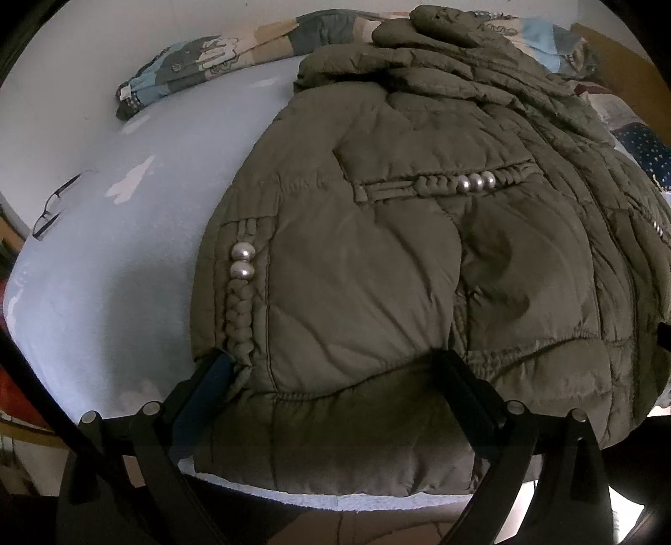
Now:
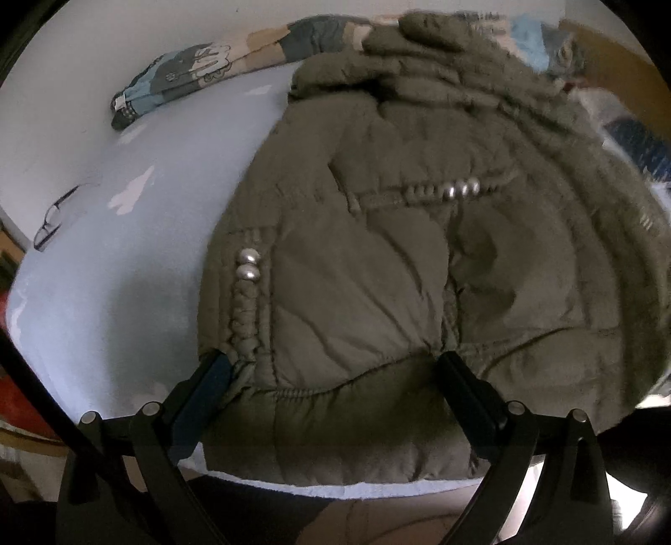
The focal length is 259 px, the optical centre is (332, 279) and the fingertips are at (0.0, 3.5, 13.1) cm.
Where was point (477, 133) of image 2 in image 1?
[491, 127]
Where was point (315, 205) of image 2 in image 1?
[317, 193]
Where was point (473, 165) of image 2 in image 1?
[489, 158]
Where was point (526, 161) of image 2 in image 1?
[542, 159]
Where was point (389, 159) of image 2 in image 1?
[399, 148]
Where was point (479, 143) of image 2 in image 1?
[494, 137]
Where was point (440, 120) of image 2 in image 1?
[453, 113]
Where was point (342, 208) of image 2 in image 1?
[347, 198]
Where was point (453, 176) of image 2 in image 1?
[467, 169]
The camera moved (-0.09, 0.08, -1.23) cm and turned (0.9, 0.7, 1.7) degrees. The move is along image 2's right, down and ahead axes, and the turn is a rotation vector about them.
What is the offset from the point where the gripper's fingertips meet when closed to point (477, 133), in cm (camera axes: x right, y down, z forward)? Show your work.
In image 1: (491, 127)
Lens distortion: too large to triangulate
Depth by eye ≈ 16.7 cm
Right of the camera ≈ 12.2 cm
Down from the camera ≈ -12.4 cm
From the fingertips = (right, down, depth) - fingertips = (12.2, -12.4, 16.7) - (0.0, 3.5, 13.1) = (12.2, -15.9, 3.6) cm
Would closing now pinch that exact spot? no
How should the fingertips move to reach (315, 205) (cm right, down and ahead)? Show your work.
In image 1: (317, 193)
Lens distortion: small
With the camera's turn undone = (317, 193) rotated by (-0.9, -0.7, -1.7) degrees = (311, 198)
Disparity in y = 198 - 205 = -7 px, too small to triangulate
Depth by eye ≈ 14.2 cm
Right of the camera ≈ -1.0 cm
Down from the camera ≈ -4.2 cm
From the fingertips = (right, down, depth) - fingertips = (-1.0, -4.2, 14.2) - (0.0, 3.5, 13.1) = (-1.0, -7.7, 1.1) cm
Would closing now pinch that exact spot? no
